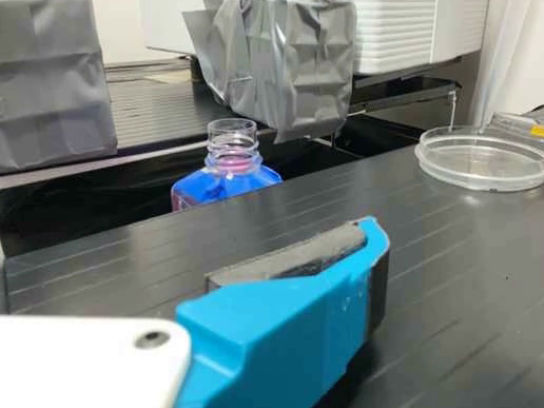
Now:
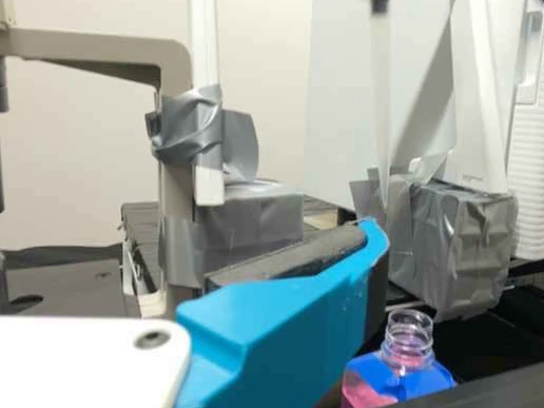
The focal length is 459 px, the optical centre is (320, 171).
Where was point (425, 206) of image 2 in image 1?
[257, 19]
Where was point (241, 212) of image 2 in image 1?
[1, 17]
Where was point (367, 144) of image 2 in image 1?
out of view
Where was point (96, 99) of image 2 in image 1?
out of view
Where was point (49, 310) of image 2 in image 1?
out of view
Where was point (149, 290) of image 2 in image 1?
out of view
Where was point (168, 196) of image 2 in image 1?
out of view
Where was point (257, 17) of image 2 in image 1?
out of view
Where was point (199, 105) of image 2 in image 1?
out of view
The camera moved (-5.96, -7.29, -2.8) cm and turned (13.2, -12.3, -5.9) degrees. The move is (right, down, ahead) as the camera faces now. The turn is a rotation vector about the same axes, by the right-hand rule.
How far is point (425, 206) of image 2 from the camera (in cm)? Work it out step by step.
Same point in image 1: (257, 19)
Lens distortion: small
With the camera's turn undone = (257, 19) rotated by (-13.2, 12.3, 5.9) degrees = (367, 130)
Parallax in y = 130 - 206 = -76 px
Pixels from centre = 130 - 171 = -41 px
Depth = (focal length × move down - pixels from centre × move ahead) / parallax = (459 × (-7.29) - (-41) × (-2.8)) / (-76) = (-3346.11 - 114.8) / (-76) = -3460.91 / (-76) = 45.5 cm
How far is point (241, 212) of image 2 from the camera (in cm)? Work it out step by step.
Same point in image 1: (1, 17)
Lens distortion: small
With the camera's turn undone = (1, 17) rotated by (-13.2, 12.3, 5.9) degrees = (151, 116)
Parallax in y = 116 - 212 = -96 px
Pixels from centre = 116 - 171 = -55 px
Depth = (focal length × move down - pixels from centre × move ahead) / parallax = (459 × (-7.29) - (-55) × (-2.8)) / (-96) = (-3346.11 - 154) / (-96) = -3500.11 / (-96) = 36.5 cm
